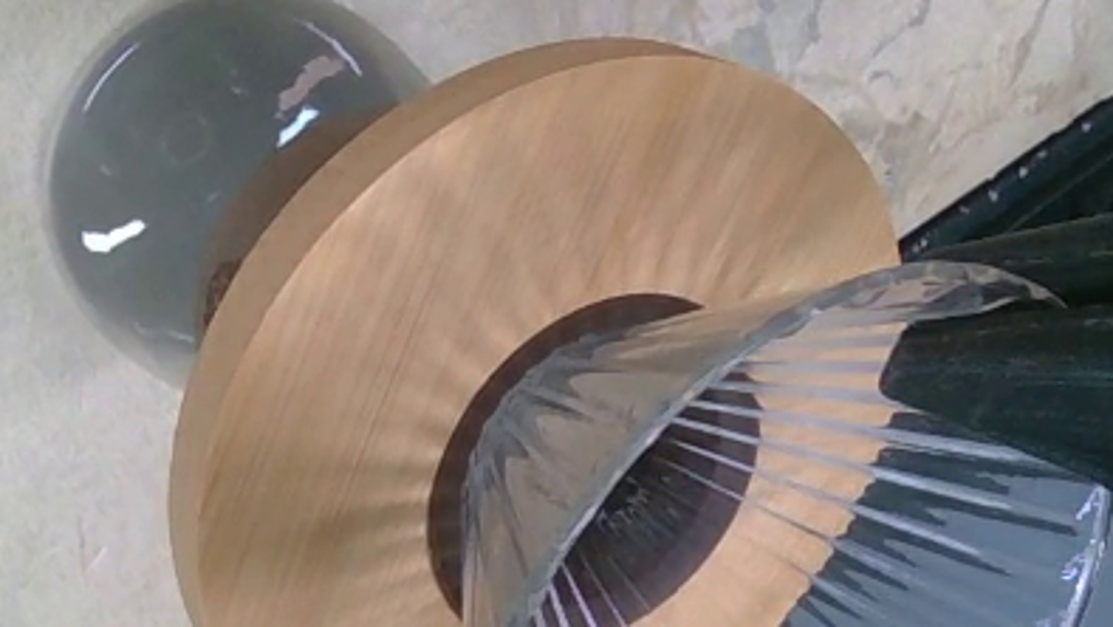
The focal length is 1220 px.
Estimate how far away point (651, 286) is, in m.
0.16
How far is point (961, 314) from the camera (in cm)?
13.7
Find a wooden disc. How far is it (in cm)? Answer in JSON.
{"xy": [611, 170], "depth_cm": 15.0}
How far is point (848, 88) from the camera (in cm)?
36.4
